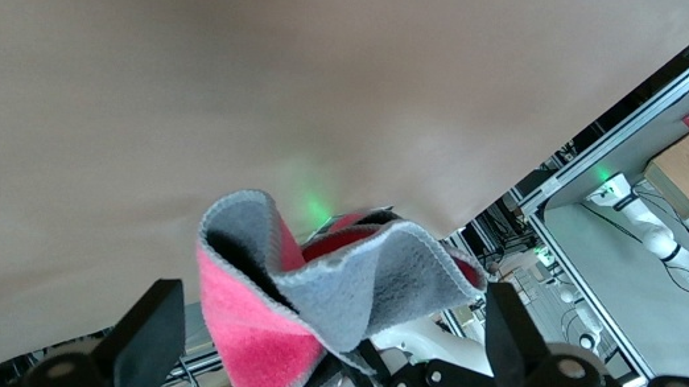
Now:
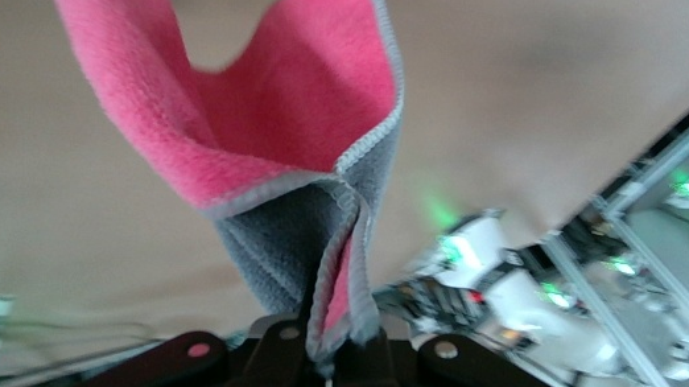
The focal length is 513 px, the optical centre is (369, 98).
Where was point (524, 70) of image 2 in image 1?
[393, 43]
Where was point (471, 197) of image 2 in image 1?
[345, 193]
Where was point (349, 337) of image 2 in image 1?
on the gripper
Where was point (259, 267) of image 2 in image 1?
moved
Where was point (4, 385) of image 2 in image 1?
out of view
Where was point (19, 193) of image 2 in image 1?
out of view
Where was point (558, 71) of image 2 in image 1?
[444, 50]
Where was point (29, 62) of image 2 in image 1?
out of view
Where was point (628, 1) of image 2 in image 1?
out of view
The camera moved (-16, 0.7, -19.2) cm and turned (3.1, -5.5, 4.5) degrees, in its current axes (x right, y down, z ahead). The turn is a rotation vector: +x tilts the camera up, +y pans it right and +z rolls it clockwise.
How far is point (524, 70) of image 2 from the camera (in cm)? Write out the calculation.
Match in image 1: (393, 43)
Lens distortion: small
With the camera's turn undone = (393, 43) rotated by (-3.1, 5.5, -4.5) degrees = (439, 67)
Disparity in x = 439 − 524 = -85 px
Pixels from centre = 439 − 369 = 70 px
Depth = (focal length × move right − pixels from centre × move ahead) / disparity = (513 × (-16) − 70 × (-19.2)) / (-85) = (-8208 − (-1344)) / (-85) = -6864 / (-85) = 80.8 cm
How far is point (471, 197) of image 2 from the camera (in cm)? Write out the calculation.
Match in image 1: (345, 193)
Lens distortion: small
With the camera's turn undone = (345, 193) rotated by (-3.1, 5.5, -4.5) degrees = (403, 222)
Disparity in x = 403 − 471 = -68 px
Pixels from centre = 403 − 369 = 34 px
Depth = (focal length × move right − pixels from centre × move ahead) / disparity = (513 × (-16) − 34 × (-19.2)) / (-68) = (-8208 − (-652.8)) / (-68) = -7555.2 / (-68) = 111.1 cm
